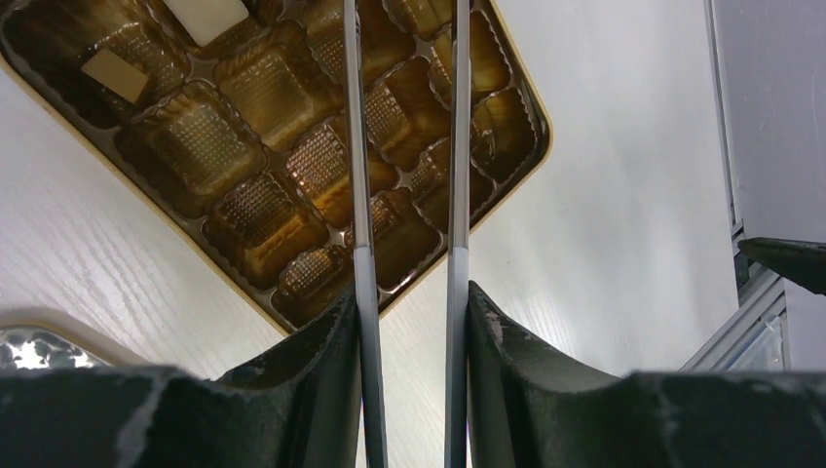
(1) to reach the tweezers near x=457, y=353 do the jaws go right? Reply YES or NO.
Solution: YES.
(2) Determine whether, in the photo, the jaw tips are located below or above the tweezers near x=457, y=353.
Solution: Above.
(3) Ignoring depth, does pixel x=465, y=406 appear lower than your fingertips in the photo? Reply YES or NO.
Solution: YES.
